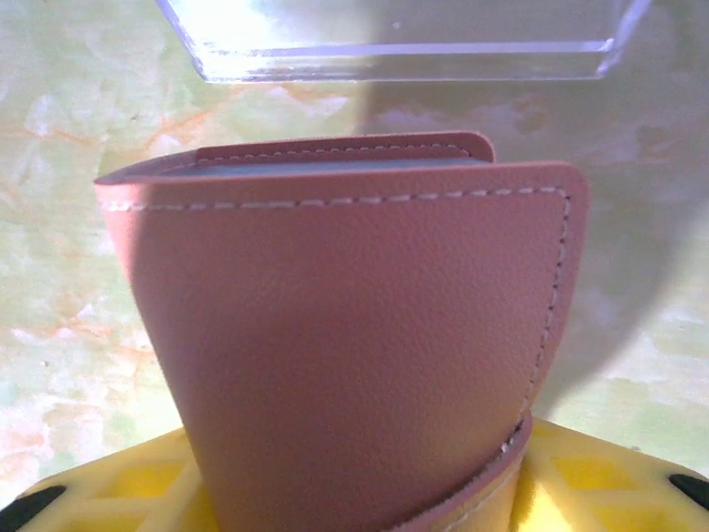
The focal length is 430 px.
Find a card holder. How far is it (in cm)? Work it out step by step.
Location: (343, 333)
Opposite edges: (147, 331), (562, 331)
Apparent span = 562 − 147 = 415 px
Real span ≈ 5.3 cm
Depth = focal length × real span / apparent span = 430 × 5.3 / 415 = 5.5 cm
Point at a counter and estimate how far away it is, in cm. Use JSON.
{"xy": [67, 222], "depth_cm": 12.7}
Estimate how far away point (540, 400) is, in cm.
11.3
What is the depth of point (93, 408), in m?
0.13
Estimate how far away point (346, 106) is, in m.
0.11
